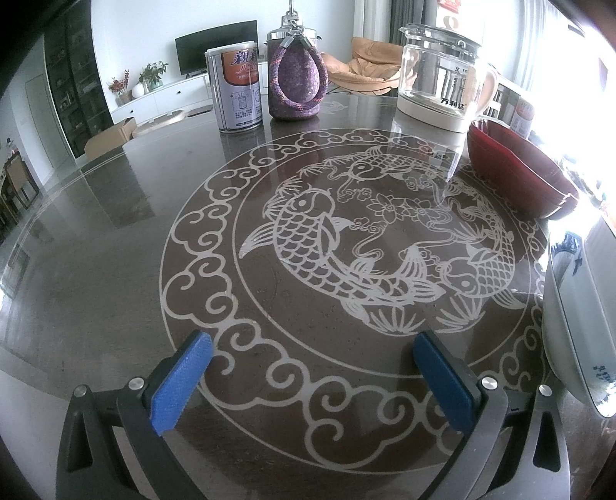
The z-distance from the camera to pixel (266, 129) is 271 millimeters.
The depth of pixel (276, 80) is 217 millimeters.
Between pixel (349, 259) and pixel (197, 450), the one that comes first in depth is pixel (197, 450).
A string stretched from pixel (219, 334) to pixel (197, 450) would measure 66 millimeters.
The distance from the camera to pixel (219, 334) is 117 millimeters.
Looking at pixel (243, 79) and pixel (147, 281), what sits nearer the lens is pixel (147, 281).
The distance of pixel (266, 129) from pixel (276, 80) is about 69 millimeters.
